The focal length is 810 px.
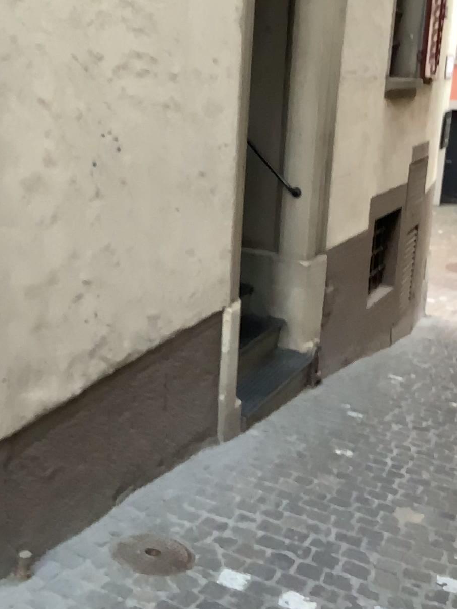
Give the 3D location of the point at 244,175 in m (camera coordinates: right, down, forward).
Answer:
(0.10, -0.78, 4.89)

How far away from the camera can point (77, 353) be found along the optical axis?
2.72m

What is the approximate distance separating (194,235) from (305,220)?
5.53ft

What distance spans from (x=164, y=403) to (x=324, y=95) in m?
2.26

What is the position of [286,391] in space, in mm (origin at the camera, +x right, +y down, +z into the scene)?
(322, 487, 4620)

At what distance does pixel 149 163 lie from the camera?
2.95 m

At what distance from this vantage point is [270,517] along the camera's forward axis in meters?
3.13

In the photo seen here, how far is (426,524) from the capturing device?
129 inches

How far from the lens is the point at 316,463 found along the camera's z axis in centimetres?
371

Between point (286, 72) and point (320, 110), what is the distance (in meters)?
0.30

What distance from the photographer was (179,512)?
10.0 ft

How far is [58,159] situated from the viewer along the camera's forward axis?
2.43 m

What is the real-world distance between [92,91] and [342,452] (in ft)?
7.09

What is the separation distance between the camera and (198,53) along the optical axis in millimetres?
3172

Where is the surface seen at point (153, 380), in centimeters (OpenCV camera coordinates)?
(-31, 31, 331)

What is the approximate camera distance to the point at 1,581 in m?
2.46
